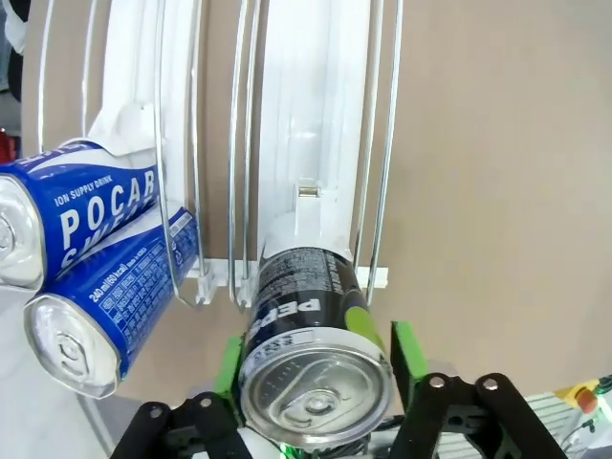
Query: Is the dark Pepsi can located at (310, 368) or is the spot at (433, 13) the farther one from the camera?
1: the dark Pepsi can located at (310, 368) 2: the spot at (433, 13)
Result: 2
Query: What's the distance to the spot at (429, 357) from the camera position?
1: 11.6 inches 2: 43.1 inches 3: 22.4 inches 4: 83.1 inches
Result: 1
Query: How far is the spot at (161, 139) from where the picture was taken?
1: 3.8 inches 2: 8.0 inches 3: 35.4 inches 4: 16.8 inches
Result: 2
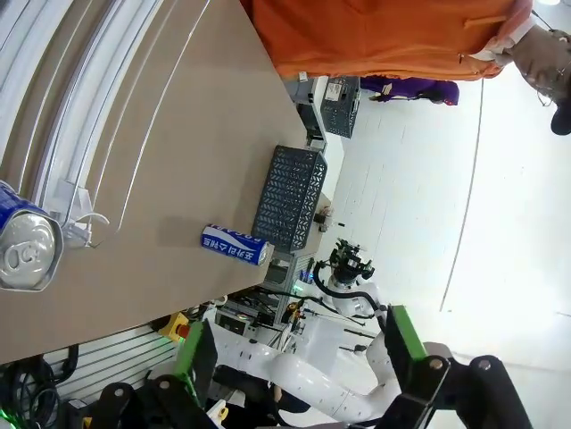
Query: Is the can located at (27, 251) or is the dispenser located at (62, 134) the farther one from the camera?
1: the can 2: the dispenser
Result: 2
Query: What's the distance to the spot at (235, 61) from the camera position?
1: 21.5 inches 2: 34.0 inches
Result: 1
Query: How far is the spot at (523, 122) from where the picture was taken?
1: 132.8 inches 2: 268.3 inches 3: 542.0 inches
Result: 1
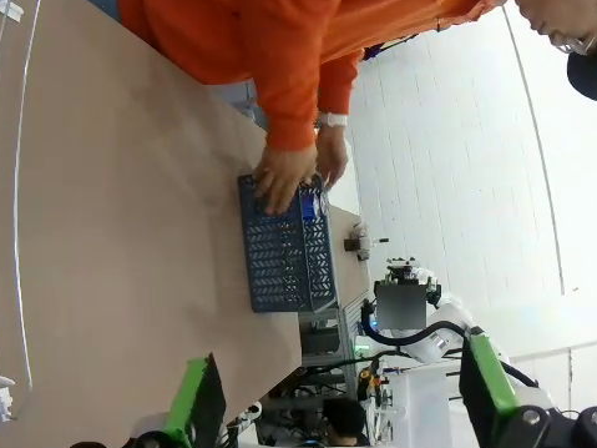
Query: Is the spot at (393, 235) or is the spot at (431, 414) the farther one from the camera?
1: the spot at (393, 235) 2: the spot at (431, 414)
Result: 1
Query: What's the distance to the spot at (495, 185) from the camera position?
1: 140.5 inches 2: 272.7 inches
Result: 1
Query: How far is the spot at (516, 26) from where the picture was taken?
1: 140.2 inches 2: 265.9 inches 3: 504.0 inches 4: 74.0 inches
Result: 1
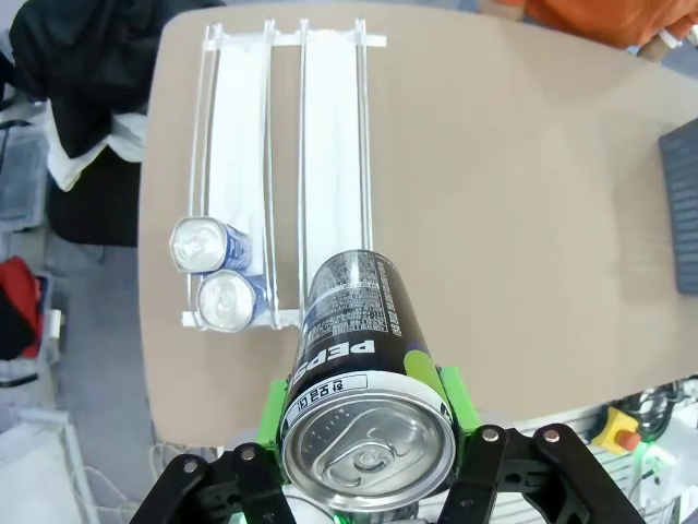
Query: Is the spot at (477, 293) or is the can located at (365, 371) the farther one from the camera?
1: the can located at (365, 371) 2: the spot at (477, 293)
Result: 2
Query: What's the distance to the rack located at (334, 164) from the camera position?
1: 8.2 inches 2: 18.0 inches
Result: 2
Query: How far is the spot at (562, 408) from where the picture was taken?
1: 37.0 inches 2: 19.5 inches
Result: 2
